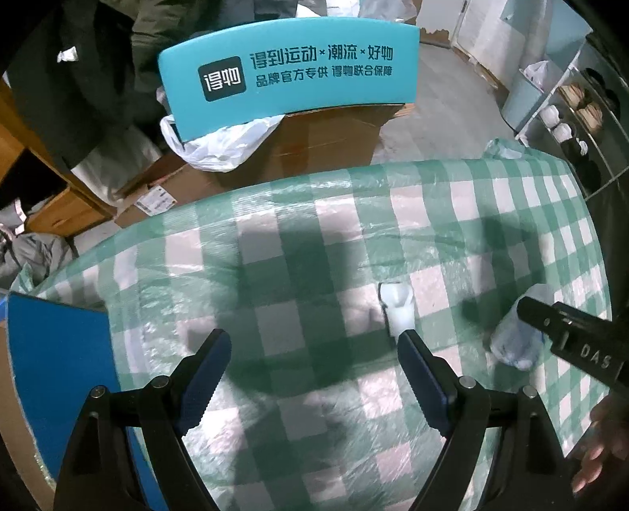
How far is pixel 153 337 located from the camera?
14.8cm

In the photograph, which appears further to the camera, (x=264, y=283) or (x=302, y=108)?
(x=302, y=108)

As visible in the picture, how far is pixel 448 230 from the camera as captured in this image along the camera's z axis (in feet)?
0.612

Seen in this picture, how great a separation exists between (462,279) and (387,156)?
0.577 meters

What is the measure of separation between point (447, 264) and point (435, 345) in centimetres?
6.8

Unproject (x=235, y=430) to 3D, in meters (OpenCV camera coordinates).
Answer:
(-0.058, 0.127, 0.137)

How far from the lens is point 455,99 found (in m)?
0.786

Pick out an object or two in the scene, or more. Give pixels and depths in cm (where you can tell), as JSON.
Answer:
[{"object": "cardboard box", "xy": [314, 144], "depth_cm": 38.1}, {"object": "white plastic bag", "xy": [219, 140], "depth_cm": 27.8}, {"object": "striped sock", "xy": [517, 338]}, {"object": "teal printed board", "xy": [290, 72], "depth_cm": 23.9}, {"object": "blue box", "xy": [56, 362]}]

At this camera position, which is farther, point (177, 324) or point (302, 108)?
point (302, 108)

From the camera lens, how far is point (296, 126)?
1.054ft

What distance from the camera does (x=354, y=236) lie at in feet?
0.595

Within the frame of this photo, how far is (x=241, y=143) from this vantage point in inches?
11.23

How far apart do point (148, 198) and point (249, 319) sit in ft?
1.524

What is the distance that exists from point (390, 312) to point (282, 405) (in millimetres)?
103

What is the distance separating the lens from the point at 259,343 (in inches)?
6.34

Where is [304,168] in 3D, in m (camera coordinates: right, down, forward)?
(-0.019, -0.166, 0.442)

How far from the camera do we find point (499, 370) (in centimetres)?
16.1
